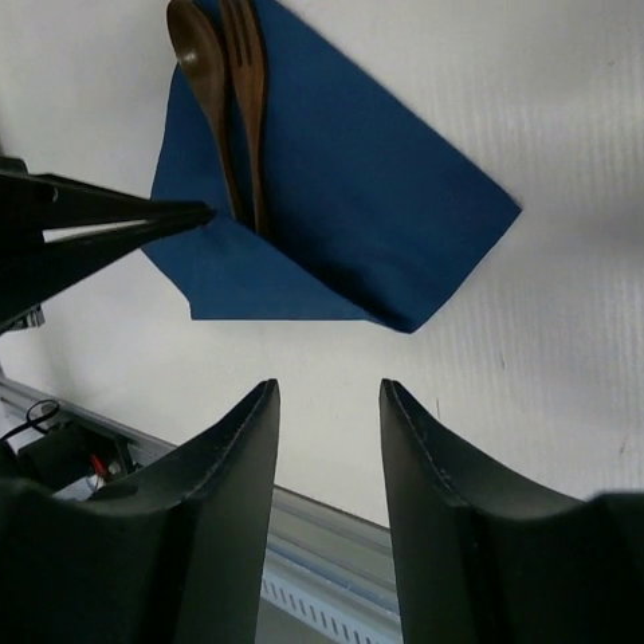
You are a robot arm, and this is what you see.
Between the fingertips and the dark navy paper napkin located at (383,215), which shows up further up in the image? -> the dark navy paper napkin located at (383,215)
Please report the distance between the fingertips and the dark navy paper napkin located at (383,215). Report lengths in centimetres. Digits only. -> 11.8
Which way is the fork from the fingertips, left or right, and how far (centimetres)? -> 4.3 to the left
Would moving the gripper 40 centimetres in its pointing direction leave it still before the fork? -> no
